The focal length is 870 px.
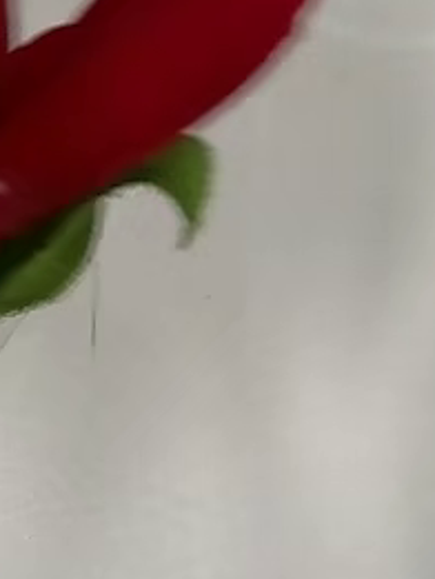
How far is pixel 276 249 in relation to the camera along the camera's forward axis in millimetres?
131

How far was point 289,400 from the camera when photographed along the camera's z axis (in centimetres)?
13.7

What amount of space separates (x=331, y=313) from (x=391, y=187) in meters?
0.021

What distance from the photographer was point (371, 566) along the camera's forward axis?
0.471 ft

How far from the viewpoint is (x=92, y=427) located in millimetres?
140

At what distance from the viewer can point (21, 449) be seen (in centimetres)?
14.2

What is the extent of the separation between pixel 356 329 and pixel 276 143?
3.1 centimetres

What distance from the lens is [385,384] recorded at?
0.443 feet

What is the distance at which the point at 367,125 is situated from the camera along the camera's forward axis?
12.5 centimetres

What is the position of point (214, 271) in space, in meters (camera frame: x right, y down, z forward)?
(-0.001, -0.003, 0.132)

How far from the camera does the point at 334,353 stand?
0.134 metres

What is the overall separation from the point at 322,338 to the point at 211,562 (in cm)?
4.4

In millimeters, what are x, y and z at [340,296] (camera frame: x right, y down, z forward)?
(19, 1, 132)

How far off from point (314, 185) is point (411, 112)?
0.056ft

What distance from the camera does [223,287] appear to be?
132 millimetres

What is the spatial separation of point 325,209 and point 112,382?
43 mm

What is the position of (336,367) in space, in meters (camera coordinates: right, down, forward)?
(0.018, 0.012, 0.135)
